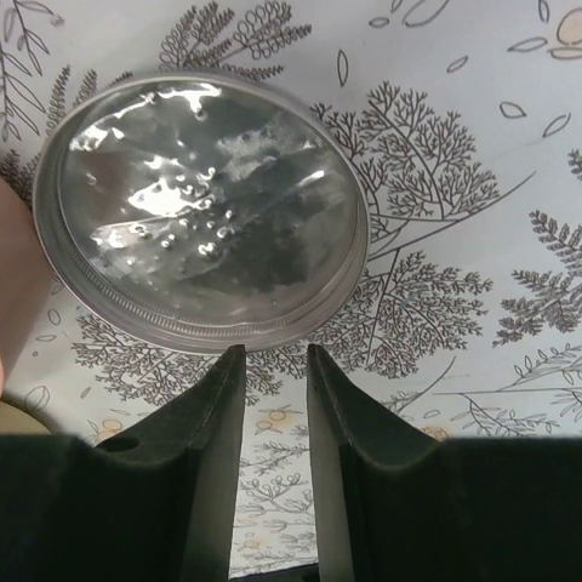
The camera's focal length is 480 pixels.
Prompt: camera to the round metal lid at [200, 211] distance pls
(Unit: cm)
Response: Approximately 12.9 cm

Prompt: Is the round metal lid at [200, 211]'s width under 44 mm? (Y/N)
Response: N

